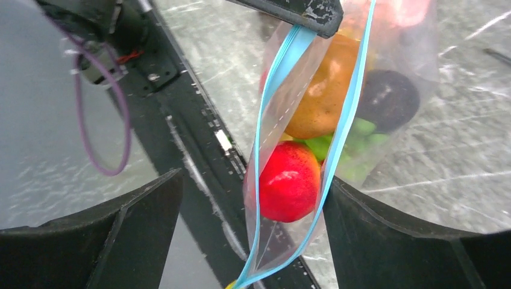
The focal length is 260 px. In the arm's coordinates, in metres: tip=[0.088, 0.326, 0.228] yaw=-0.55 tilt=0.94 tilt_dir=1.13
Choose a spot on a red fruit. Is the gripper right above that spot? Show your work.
Red fruit: at (290, 176)
Going straight down, the gripper lands at: (279, 166)
Gap right in the picture ≈ 0.020 m
Gap up in the picture ≈ -0.003 m
Picture right, in the arm's axes = (cos(yaw), sin(yaw)) = (cos(-0.55), sin(-0.55)) = (0.853, -0.523)
Picture up, in the arm's axes = (-sin(yaw), cos(yaw)) = (0.523, 0.853)
Move = gap right · picture right + gap up · picture up = 0.020 · (0.853, -0.523) + (-0.003) · (0.523, 0.853) = (0.015, -0.013) m
Goal = tip + move = (0.088, 0.326) + (0.015, -0.013) = (0.103, 0.313) m
Length of the move = √(0.015² + (-0.013)²) = 0.01985 m
Lined up (within 0.02 m)? 0.01985 < 0.02, so yes
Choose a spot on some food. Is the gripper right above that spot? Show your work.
Food: at (313, 123)
Going straight down, the gripper lands at: (279, 166)
Gap right in the picture ≈ 0.038 m
Gap up in the picture ≈ 0.037 m
Picture right, in the arm's axes = (cos(yaw), sin(yaw)) = (cos(-0.55), sin(-0.55)) = (0.853, -0.523)
Picture up, in the arm's axes = (-sin(yaw), cos(yaw)) = (0.523, 0.853)
Move = gap right · picture right + gap up · picture up = 0.038 · (0.853, -0.523) + 0.037 · (0.523, 0.853) = (0.052, 0.012) m
Goal = tip + move = (0.088, 0.326) + (0.052, 0.012) = (0.140, 0.338) m
Length of the move = √(0.052² + 0.012²) = 0.053 m
Lined up (within 0.02 m)? 0.053 ≥ 0.02, so no
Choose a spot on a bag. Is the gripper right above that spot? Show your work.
Bag: at (311, 144)
Going straight down, the gripper lands at: (279, 166)
Gap right in the picture ≈ 0.038 m
Gap up in the picture ≈ 0.023 m
Picture right, in the arm's axes = (cos(yaw), sin(yaw)) = (cos(-0.55), sin(-0.55)) = (0.853, -0.523)
Picture up, in the arm's axes = (-sin(yaw), cos(yaw)) = (0.523, 0.853)
Move = gap right · picture right + gap up · picture up = 0.038 · (0.853, -0.523) + 0.023 · (0.523, 0.853) = (0.044, 0.000) m
Goal = tip + move = (0.088, 0.326) + (0.044, 0.000) = (0.132, 0.326) m
Length of the move = √(0.044² + 0.000²) = 0.044 m
Lined up (within 0.02 m)? 0.044 ≥ 0.02, so no
